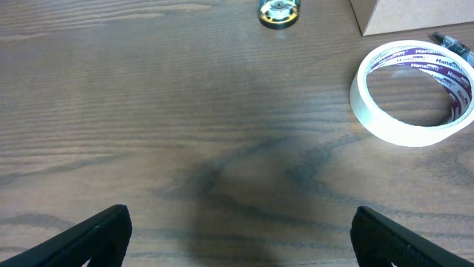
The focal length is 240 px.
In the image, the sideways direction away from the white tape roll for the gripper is left.
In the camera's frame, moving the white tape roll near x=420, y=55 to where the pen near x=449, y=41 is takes 3.7 cm to the right, 1.6 cm up and 1.2 cm forward.
